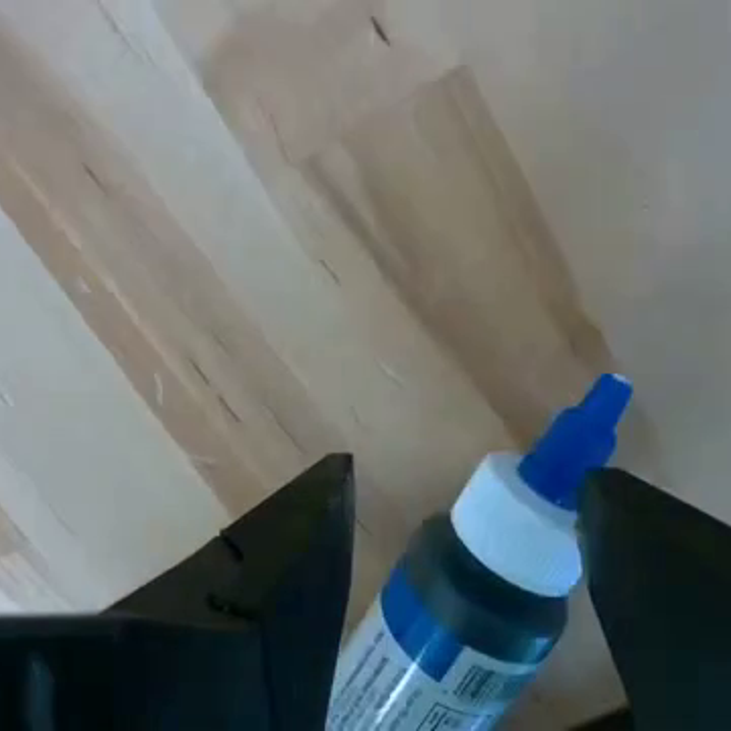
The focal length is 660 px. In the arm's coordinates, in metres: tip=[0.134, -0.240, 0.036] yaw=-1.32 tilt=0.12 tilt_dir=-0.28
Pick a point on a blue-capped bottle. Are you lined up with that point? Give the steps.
Blue-capped bottle: pixel (498, 559)
Where the gripper would land: (449, 422)
Gap right in the picture ≈ 0.006 m
Gap up in the picture ≈ -0.016 m
Picture right, in the arm's axes = (cos(yaw), sin(yaw)) = (cos(-1.32), sin(-1.32)) = (0.248, -0.969)
Picture up, in the arm's axes = (-sin(yaw), cos(yaw)) = (0.969, 0.248)
Move = gap right * picture right + gap up * picture up = 0.006 * (0.248, -0.969) + (-0.016) * (0.969, 0.248) = (-0.014, -0.010) m
Target = tip + move = (0.134, -0.240) + (-0.014, -0.010) = (0.120, -0.250) m
Distance to move = sqrt((-0.014)^2 + (-0.010)^2) = 0.017 m
Lined up (within 0.02 m)? 0.017 < 0.02, so yes
